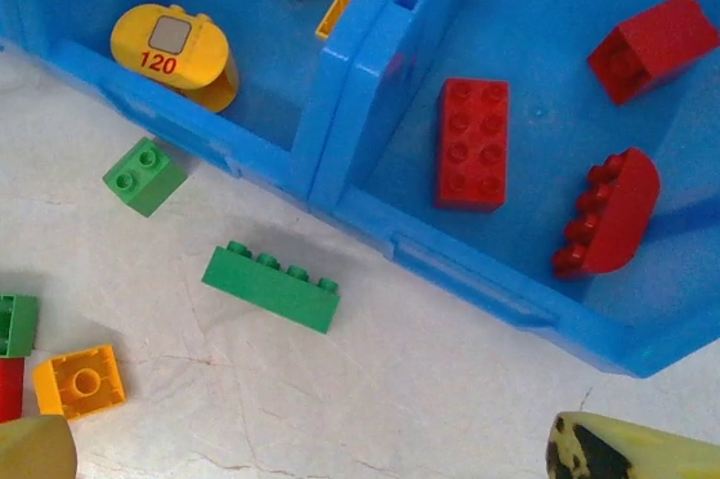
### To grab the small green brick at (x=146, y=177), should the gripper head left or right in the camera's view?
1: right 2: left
2

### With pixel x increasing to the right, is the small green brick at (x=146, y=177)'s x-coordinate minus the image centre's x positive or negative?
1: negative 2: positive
1

